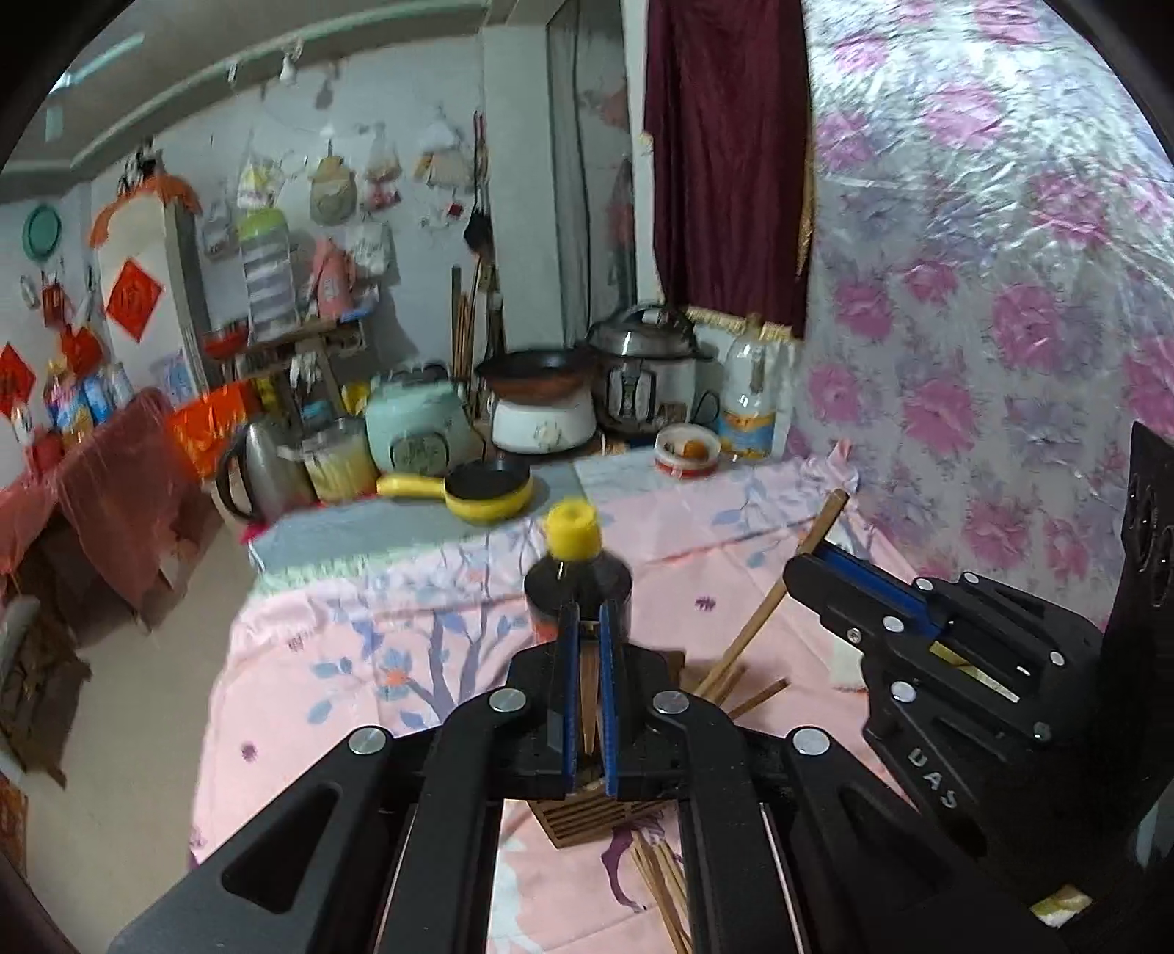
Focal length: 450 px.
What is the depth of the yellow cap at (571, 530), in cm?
28.3
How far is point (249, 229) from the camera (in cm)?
125.5
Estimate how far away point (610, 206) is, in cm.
192.7
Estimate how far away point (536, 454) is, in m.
0.90
